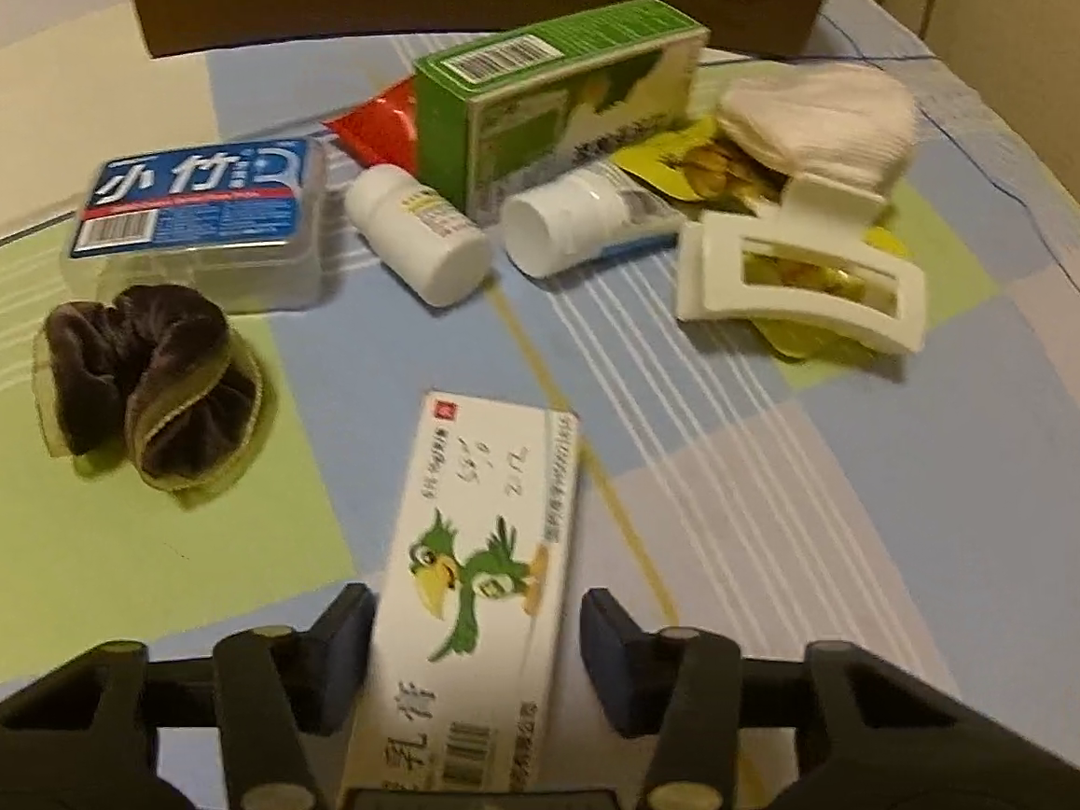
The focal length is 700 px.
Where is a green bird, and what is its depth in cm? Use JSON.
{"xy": [491, 572], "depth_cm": 14.4}
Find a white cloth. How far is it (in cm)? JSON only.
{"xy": [828, 121], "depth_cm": 20.1}
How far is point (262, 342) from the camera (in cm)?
20.5
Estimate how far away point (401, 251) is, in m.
0.202
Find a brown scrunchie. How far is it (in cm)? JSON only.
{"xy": [155, 370], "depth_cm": 15.8}
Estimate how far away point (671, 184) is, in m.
0.223
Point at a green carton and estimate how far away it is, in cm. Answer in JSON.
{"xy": [512, 108], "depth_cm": 19.6}
